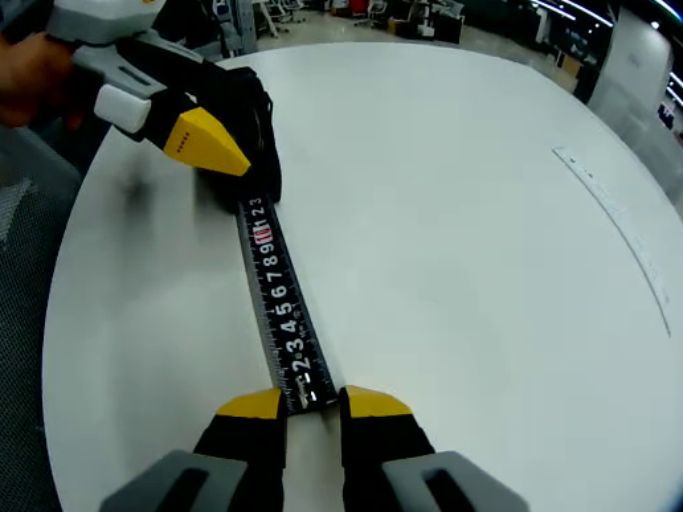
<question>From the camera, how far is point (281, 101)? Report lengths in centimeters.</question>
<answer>The depth is 28.8 cm.</answer>
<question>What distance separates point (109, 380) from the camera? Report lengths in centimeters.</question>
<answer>I'd estimate 11.2 cm.</answer>
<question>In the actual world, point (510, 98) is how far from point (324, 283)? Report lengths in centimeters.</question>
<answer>The distance is about 47.5 cm.</answer>
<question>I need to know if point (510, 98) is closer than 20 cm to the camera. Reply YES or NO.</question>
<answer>NO</answer>
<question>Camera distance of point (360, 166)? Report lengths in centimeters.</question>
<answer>That's 22.0 cm.</answer>
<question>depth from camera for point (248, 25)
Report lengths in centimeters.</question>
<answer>Roughly 66.7 cm.</answer>
